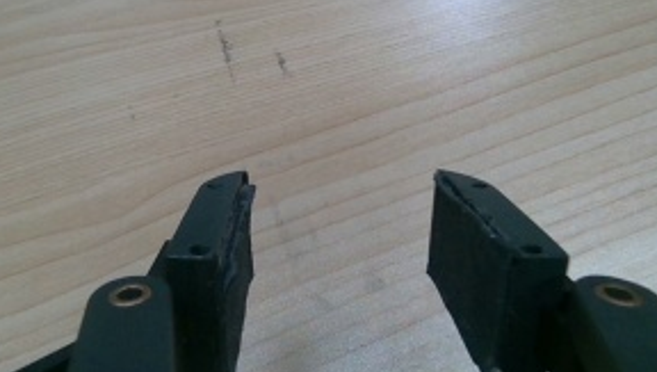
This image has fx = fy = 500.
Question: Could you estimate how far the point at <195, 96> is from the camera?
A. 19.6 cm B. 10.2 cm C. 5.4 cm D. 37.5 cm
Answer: A

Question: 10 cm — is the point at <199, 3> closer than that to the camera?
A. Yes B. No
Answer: B

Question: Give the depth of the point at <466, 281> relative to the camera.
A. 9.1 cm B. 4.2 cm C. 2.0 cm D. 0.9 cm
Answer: A

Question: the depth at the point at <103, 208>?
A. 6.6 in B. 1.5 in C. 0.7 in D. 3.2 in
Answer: A

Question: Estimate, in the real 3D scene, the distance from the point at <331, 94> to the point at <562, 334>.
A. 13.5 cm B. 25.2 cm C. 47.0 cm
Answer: A

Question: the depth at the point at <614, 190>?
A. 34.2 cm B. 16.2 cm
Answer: B

